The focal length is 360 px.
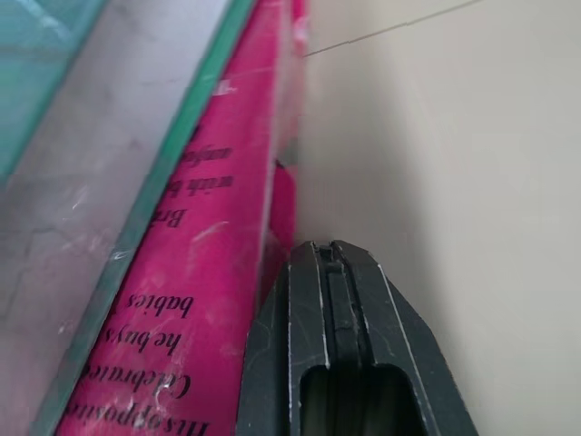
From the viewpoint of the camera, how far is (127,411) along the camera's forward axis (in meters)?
0.08

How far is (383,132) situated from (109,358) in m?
0.10

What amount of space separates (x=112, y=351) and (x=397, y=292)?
6.8cm

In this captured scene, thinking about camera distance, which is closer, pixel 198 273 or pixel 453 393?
pixel 453 393

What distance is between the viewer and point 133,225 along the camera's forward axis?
95 millimetres

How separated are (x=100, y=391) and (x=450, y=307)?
0.09m

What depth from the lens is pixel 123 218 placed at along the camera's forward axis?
9.5 centimetres

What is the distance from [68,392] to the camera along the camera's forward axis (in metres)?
0.08

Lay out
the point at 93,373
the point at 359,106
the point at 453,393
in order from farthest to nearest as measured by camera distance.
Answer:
the point at 359,106, the point at 93,373, the point at 453,393

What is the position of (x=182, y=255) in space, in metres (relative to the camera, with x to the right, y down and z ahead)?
(-0.026, 0.009, 0.090)

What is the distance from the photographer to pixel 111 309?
9.0cm

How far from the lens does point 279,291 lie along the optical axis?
7.0 centimetres

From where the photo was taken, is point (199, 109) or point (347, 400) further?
point (199, 109)

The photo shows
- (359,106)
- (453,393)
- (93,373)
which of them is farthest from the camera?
(359,106)

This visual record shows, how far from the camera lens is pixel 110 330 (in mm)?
88

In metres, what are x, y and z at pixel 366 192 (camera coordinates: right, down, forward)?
(0.025, -0.008, 0.113)

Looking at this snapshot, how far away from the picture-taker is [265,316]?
0.215ft

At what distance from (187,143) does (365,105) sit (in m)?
0.07

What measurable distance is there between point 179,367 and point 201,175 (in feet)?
0.16

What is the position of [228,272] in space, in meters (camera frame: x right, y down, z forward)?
(-0.014, 0.013, 0.085)

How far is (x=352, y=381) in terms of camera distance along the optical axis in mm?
60

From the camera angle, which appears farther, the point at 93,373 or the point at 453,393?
the point at 93,373

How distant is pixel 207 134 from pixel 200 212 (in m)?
0.02
